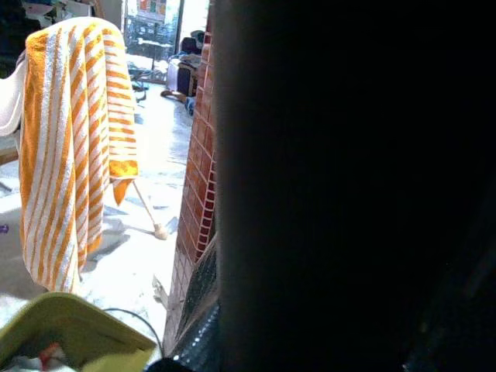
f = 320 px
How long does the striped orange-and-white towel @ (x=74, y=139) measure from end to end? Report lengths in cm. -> close to 78.5 centimeters
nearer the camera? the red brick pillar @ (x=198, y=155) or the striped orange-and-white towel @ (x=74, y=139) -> The nearer one is the red brick pillar.
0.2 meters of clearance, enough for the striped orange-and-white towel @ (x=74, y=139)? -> No
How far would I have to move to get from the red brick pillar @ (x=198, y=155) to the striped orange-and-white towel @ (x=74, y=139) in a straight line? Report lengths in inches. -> Best guess: 18.8 inches.
